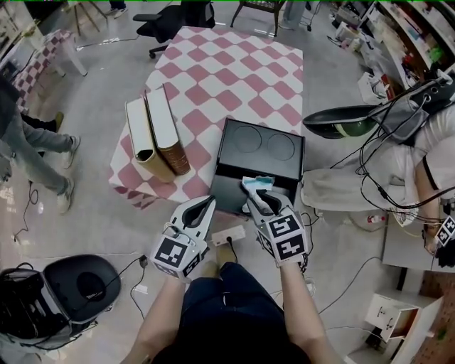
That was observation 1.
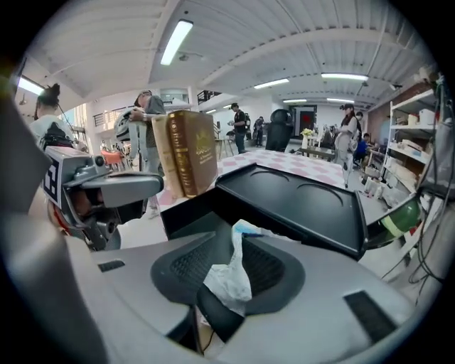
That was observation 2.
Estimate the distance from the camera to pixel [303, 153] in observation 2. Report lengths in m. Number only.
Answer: 1.73
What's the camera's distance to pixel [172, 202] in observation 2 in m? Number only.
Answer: 0.29
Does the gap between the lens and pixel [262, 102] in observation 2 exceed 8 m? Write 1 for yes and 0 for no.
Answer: 0
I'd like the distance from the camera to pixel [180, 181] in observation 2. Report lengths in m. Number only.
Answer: 0.28
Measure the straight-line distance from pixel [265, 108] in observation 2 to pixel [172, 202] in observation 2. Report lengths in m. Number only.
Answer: 6.47
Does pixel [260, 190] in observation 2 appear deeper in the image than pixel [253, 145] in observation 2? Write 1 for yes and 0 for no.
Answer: 0
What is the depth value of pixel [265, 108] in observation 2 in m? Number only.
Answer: 4.98
